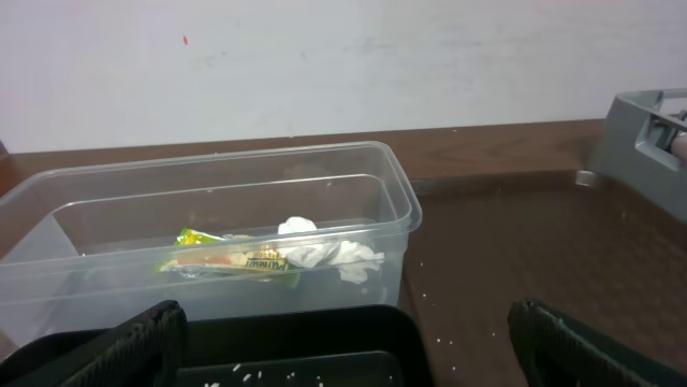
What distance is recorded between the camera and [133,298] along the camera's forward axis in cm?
23.1

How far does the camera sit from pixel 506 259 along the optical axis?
0.337 meters

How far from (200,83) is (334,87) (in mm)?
214

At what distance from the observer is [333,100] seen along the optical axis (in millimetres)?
579

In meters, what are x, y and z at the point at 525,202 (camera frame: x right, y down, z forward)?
(0.215, 0.010, 0.416)

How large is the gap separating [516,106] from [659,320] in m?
0.418

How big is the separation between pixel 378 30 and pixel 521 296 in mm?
419

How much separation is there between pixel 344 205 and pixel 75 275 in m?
0.229

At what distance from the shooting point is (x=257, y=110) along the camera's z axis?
0.581 meters

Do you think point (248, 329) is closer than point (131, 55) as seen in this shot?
Yes

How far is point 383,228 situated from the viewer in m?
0.225

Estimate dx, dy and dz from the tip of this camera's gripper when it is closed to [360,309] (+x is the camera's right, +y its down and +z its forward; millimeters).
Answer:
(11, 48, 152)

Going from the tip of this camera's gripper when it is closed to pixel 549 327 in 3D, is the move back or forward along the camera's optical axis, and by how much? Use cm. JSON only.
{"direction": "back", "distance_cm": 1.9}

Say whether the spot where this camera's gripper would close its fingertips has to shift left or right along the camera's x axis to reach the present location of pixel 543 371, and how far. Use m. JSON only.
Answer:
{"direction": "right", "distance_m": 0.045}

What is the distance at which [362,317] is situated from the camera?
251 millimetres

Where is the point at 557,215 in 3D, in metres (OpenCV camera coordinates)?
(0.239, 0.024, 0.391)

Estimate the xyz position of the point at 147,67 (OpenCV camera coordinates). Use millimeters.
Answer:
(-309, -197, 537)

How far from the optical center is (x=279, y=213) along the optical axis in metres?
0.366

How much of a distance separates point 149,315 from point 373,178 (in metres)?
0.267

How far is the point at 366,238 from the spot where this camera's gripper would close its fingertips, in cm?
13.2

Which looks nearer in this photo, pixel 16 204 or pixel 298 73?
pixel 16 204

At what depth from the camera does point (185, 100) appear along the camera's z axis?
0.566 m

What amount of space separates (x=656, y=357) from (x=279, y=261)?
0.277 meters

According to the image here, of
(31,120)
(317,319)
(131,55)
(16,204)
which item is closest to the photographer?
(317,319)

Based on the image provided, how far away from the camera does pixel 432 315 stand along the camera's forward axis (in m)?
0.286

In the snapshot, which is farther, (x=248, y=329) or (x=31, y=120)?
(x=31, y=120)

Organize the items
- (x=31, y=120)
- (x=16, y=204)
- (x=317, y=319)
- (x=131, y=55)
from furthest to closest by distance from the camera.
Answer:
(x=31, y=120)
(x=131, y=55)
(x=16, y=204)
(x=317, y=319)
